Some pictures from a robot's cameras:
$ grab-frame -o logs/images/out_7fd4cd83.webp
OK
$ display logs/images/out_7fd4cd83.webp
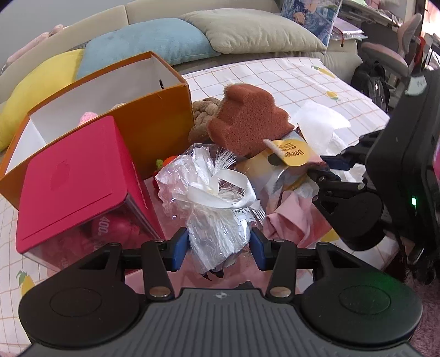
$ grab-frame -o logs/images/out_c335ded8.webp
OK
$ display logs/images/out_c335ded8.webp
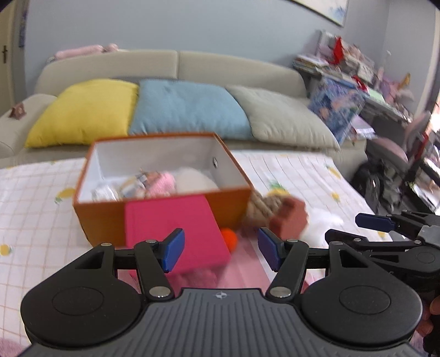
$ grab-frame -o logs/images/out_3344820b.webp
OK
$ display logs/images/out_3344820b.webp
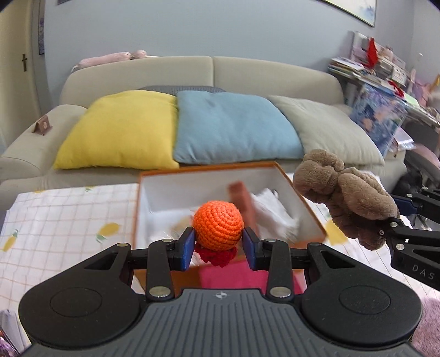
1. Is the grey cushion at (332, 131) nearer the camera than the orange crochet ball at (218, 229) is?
nope
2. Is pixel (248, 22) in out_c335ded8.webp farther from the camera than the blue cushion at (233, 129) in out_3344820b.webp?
yep
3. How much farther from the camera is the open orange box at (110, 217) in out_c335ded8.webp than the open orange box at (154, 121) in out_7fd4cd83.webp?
5.4 cm
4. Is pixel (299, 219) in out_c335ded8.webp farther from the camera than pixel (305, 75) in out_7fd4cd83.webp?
nope
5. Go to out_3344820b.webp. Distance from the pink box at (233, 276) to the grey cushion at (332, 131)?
65.8 cm
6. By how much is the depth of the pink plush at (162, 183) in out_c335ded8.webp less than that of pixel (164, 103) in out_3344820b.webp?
36.0 cm
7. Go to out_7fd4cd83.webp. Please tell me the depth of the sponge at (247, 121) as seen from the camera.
19.8 cm
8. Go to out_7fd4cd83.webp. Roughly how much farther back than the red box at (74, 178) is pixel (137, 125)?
7.9 cm
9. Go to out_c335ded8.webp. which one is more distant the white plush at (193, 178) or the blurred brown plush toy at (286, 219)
the white plush
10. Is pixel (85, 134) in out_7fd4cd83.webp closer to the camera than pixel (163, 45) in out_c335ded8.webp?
yep
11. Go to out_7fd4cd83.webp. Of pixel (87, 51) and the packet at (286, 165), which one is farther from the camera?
pixel (87, 51)
